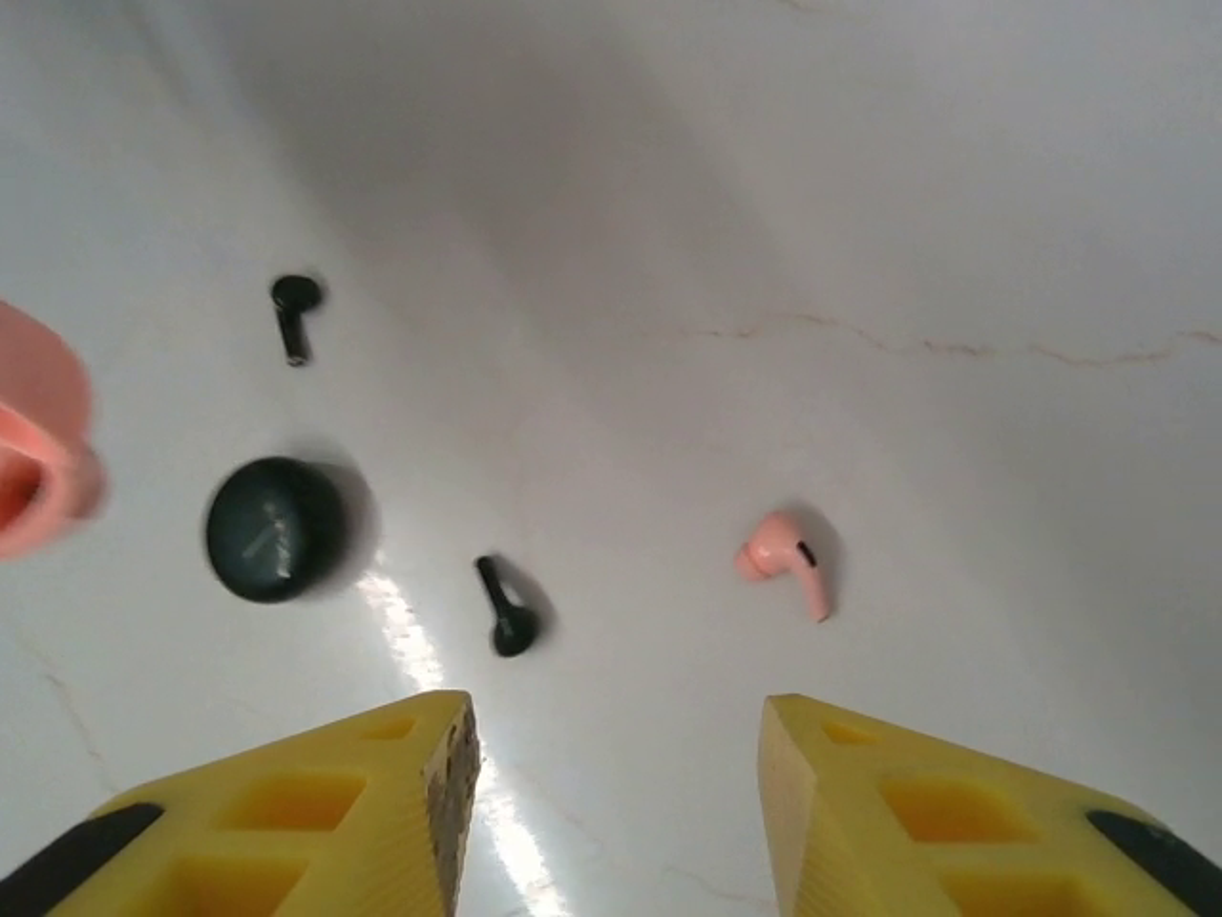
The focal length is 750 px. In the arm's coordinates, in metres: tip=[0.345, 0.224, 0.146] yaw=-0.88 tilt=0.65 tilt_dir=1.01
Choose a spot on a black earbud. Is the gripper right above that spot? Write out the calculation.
Black earbud: pixel (294, 295)
Spot straight below the gripper: (720, 636)
Gap right in the picture ≈ -0.148 m
Gap up in the picture ≈ 0.115 m
Picture right, in the arm's axes = (cos(yaw), sin(yaw)) = (cos(-0.88), sin(-0.88)) = (0.637, -0.771)
Picture up, in the arm's axes = (-sin(yaw), cos(yaw)) = (0.771, 0.637)
Move = gap right × picture right + gap up × picture up = -0.148 × (0.637, -0.771) + 0.115 × (0.771, 0.637) = (-0.006, 0.187) m
Target = tip + move = (0.345, 0.224) + (-0.006, 0.187) = (0.339, 0.411) m
Distance to move = √((-0.006)² + 0.187²) = 0.187 m
Lined up (within 0.02 m)? 0.187 ≥ 0.02, so no
